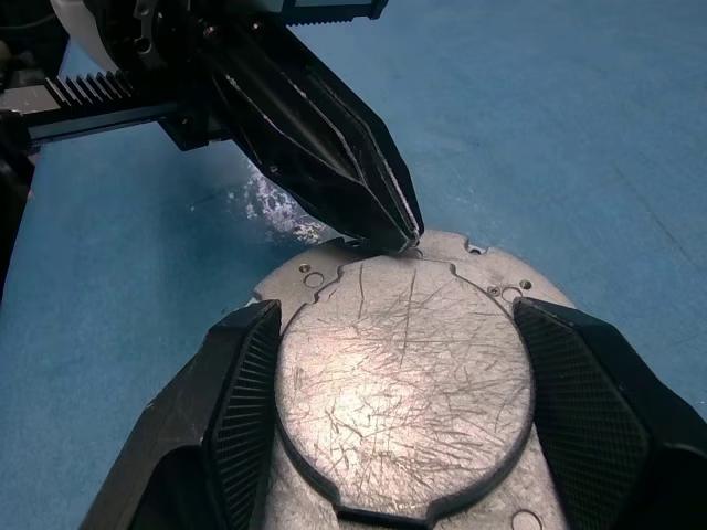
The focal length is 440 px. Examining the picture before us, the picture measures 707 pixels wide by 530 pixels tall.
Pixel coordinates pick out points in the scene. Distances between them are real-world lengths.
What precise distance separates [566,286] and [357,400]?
0.355 ft

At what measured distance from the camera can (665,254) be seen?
0.164 meters

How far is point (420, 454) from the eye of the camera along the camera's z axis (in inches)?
3.05

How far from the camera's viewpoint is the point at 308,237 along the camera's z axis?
185 millimetres

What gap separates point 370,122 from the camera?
0.107 metres

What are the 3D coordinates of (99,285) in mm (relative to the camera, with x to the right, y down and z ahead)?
(-102, 8, 178)

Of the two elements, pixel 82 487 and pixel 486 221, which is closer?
pixel 82 487

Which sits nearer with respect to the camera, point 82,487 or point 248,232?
point 82,487

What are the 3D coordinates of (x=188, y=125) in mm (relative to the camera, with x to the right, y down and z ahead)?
(-46, -41, 126)

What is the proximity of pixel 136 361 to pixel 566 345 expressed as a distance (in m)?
0.139

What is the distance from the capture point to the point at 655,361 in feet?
0.458

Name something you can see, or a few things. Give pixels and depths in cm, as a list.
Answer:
- lid [404, 381]: 8.7 cm

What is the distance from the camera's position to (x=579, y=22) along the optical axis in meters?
0.277

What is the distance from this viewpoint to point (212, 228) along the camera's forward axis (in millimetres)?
194

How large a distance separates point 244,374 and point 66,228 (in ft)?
0.565

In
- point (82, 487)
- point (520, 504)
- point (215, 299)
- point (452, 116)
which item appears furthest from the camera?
point (452, 116)

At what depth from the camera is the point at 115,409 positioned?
14.4 cm

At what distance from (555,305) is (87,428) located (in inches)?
5.71
